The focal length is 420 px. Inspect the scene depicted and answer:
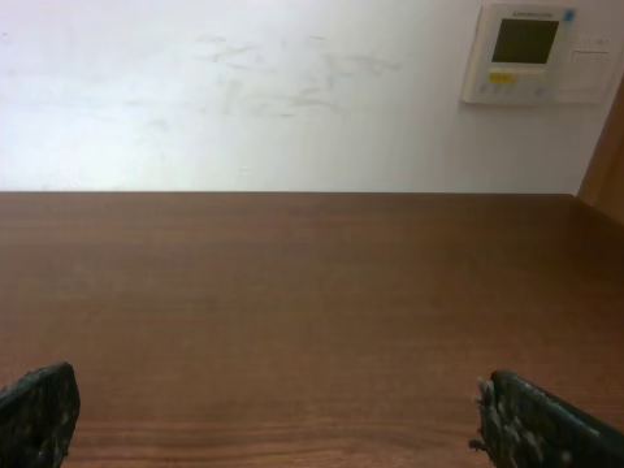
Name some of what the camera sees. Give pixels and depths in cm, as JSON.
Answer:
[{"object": "small wall control panel", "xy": [523, 51], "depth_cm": 58.8}, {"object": "white wall", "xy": [198, 91], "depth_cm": 54.8}]

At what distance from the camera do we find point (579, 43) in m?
0.599

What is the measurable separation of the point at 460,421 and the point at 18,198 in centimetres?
59.2

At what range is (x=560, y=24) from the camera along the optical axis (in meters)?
0.581

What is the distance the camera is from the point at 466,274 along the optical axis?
1.556 ft

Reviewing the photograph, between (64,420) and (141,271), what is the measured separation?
364mm

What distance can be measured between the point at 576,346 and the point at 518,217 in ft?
0.908

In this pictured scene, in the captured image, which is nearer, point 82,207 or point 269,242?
point 269,242

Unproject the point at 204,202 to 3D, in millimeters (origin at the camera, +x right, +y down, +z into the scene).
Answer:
(-152, -45, 588)

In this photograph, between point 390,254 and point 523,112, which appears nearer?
point 390,254

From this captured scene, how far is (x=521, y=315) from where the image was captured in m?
0.418

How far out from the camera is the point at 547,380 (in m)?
0.345

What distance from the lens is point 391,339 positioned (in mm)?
369

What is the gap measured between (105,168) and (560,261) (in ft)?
1.976

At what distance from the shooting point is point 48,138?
0.542 m

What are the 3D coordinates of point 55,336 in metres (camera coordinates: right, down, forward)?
(-0.213, 0.085, 0.334)

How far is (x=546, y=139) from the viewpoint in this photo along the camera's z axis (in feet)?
2.205
